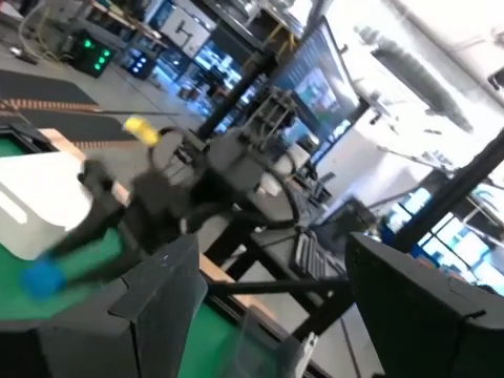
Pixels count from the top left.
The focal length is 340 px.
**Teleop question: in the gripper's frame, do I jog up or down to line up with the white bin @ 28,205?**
down

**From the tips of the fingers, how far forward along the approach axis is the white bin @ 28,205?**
~0.314 metres

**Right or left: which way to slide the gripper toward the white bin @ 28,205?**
left

